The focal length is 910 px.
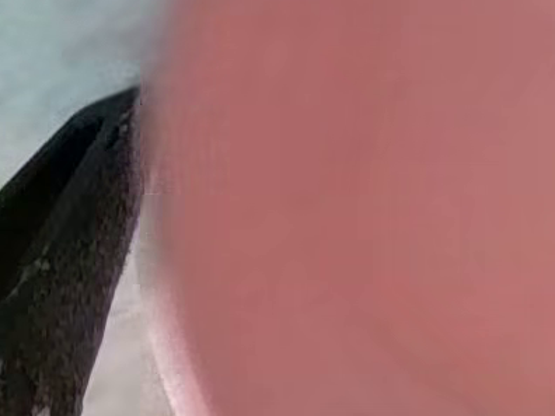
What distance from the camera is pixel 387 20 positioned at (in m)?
0.132

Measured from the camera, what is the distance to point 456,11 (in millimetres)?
135

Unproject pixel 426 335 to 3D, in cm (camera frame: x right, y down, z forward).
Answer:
(2.5, 2.1, 15.1)

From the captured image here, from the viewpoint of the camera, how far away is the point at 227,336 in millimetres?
137

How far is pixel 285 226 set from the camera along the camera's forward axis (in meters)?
0.137

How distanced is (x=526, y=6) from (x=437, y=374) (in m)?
0.063

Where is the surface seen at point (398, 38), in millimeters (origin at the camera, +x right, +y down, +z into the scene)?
(18, -25, 134)

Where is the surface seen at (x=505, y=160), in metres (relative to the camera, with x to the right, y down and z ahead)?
(0.038, -0.008, 0.146)

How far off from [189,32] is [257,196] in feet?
0.083

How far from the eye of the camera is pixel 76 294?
0.099 m

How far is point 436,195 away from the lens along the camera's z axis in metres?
0.144

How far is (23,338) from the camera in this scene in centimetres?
8.7

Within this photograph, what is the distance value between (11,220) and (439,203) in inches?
2.83

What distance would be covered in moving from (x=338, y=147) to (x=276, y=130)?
10 millimetres

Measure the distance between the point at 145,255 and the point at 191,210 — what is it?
0.034 ft

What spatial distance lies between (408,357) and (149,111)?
0.059m

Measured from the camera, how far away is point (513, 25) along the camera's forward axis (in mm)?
138

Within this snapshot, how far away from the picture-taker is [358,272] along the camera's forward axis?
0.470 feet
